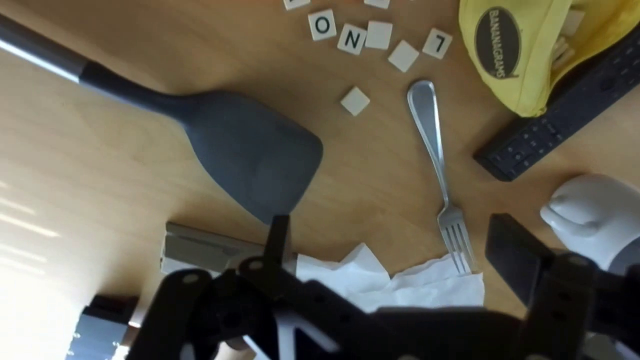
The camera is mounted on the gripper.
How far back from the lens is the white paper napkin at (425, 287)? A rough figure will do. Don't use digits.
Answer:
forty-three centimetres
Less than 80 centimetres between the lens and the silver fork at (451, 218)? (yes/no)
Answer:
yes
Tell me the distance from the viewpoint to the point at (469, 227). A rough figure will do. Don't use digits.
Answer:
forty centimetres
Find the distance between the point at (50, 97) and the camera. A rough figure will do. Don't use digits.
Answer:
thirty centimetres
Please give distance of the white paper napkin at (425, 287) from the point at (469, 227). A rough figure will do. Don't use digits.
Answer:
nine centimetres
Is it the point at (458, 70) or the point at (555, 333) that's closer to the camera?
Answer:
the point at (555, 333)
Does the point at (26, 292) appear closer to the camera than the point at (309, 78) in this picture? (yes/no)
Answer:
no
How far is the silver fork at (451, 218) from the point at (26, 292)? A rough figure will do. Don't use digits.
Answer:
forty-eight centimetres
